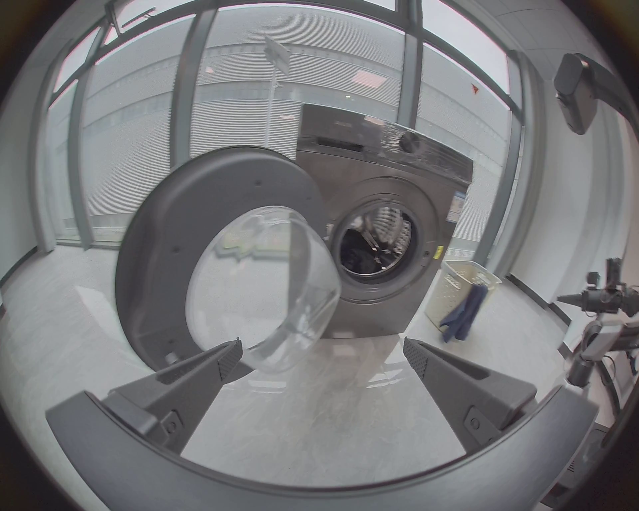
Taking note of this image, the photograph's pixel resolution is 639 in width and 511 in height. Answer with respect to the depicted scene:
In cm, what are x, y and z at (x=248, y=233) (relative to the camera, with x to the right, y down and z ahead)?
(-9.6, -2.8, 22.1)

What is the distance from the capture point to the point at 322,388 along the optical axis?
21.16 inches

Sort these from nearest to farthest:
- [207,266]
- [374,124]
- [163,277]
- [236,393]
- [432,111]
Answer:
[163,277] → [207,266] → [374,124] → [236,393] → [432,111]

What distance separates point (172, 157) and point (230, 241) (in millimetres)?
1160

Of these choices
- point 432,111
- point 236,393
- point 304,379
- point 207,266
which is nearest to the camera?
point 207,266

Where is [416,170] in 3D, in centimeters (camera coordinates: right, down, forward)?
(27.8, -24.0, 42.3)

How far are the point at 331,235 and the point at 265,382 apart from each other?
57.7 centimetres

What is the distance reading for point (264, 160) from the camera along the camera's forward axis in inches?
7.89

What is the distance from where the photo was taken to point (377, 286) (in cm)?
61.7

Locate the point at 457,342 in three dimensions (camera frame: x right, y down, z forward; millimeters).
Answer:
(778, 502, 741)

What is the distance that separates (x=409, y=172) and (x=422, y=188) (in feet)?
0.227

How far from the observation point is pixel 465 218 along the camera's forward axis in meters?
1.474

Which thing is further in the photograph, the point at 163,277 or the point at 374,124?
the point at 374,124

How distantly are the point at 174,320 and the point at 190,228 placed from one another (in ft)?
0.367

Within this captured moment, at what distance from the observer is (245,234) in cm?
21.8

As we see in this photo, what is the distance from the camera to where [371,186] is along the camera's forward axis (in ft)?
1.472

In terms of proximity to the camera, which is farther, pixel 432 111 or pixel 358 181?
pixel 432 111

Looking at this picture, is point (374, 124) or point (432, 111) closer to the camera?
point (374, 124)

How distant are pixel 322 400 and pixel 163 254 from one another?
65.3 cm

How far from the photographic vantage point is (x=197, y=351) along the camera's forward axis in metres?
0.196

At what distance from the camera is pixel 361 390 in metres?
0.539

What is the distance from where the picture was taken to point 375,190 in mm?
456

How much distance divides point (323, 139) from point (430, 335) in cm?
104.0
